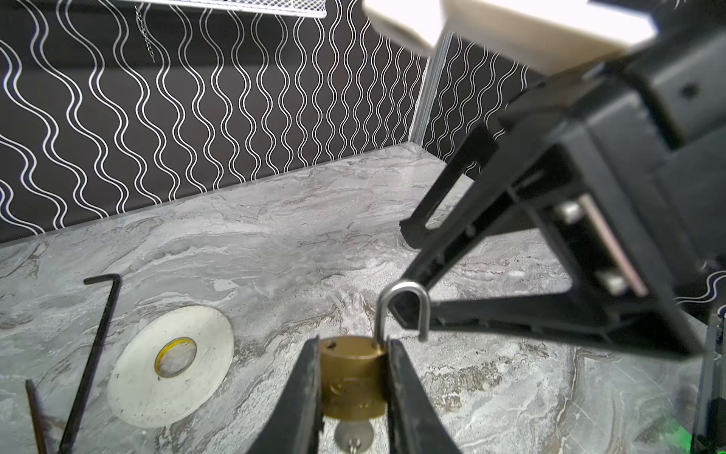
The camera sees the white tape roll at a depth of 0.29 m.
